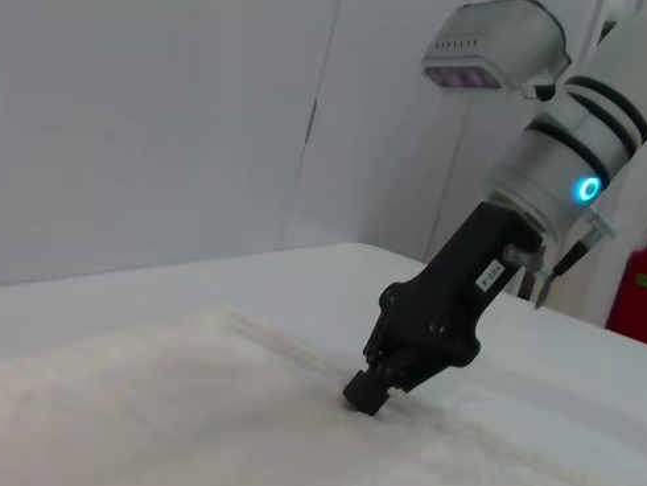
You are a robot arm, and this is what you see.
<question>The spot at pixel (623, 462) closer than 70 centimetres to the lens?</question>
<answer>yes</answer>
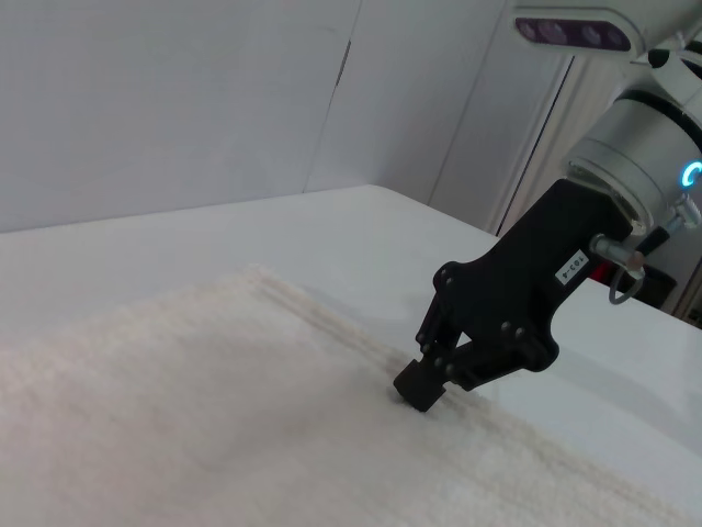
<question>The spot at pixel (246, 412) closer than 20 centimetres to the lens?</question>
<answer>no</answer>
